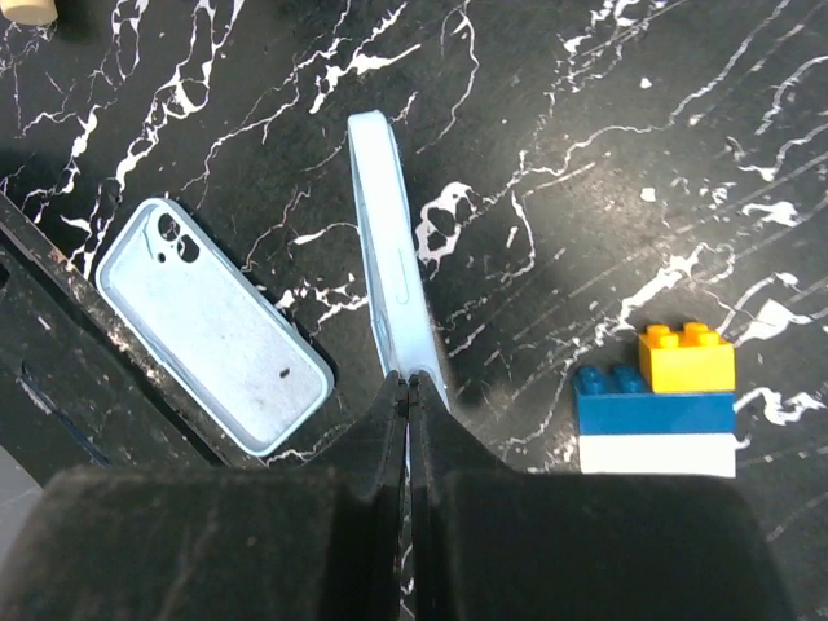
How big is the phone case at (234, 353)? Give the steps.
Real span ≈ 15.2 cm
Edges: (121, 233), (299, 423)
Span in the image = √((299 − 121)² + (423 − 233)²) = 260 px
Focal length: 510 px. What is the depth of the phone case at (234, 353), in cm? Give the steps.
Distance = focal length × real span / span in the image = 510 × 15.2 / 260 = 29.8 cm
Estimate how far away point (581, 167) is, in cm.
23.7
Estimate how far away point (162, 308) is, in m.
0.301
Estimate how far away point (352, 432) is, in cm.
9.7
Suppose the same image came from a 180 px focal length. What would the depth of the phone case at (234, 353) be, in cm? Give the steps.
Distance = focal length × real span / span in the image = 180 × 15.2 / 260 = 10.5 cm
